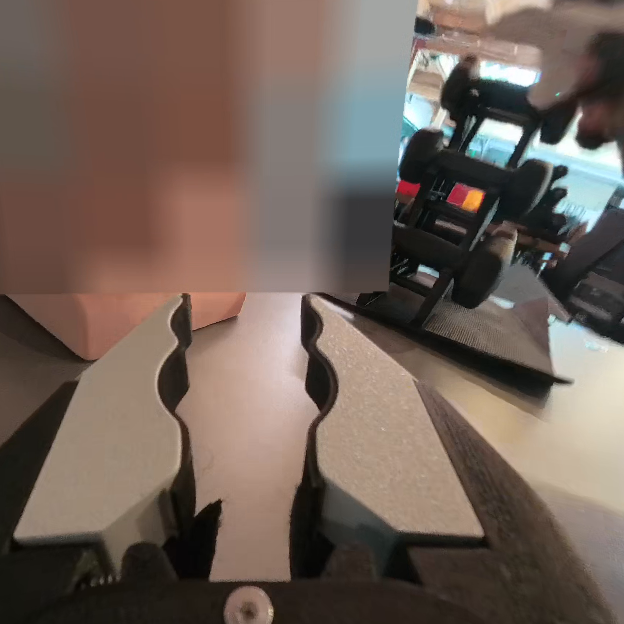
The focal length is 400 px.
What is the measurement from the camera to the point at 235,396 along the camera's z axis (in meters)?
0.27

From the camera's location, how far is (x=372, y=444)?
0.259 feet

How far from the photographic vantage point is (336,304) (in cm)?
50.9

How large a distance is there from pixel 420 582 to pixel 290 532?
14.9cm

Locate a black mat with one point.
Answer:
[499,342]

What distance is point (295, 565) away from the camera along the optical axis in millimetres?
172

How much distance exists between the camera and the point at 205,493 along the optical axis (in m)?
0.19

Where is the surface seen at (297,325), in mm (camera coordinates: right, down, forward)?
(-19, 17, 410)

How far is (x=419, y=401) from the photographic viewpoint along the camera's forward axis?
0.301 feet

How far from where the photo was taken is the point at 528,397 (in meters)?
0.44

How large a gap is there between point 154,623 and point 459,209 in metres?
0.56

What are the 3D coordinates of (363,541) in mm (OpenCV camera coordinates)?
(8, 39, 67)

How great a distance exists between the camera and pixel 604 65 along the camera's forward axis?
12.32 inches
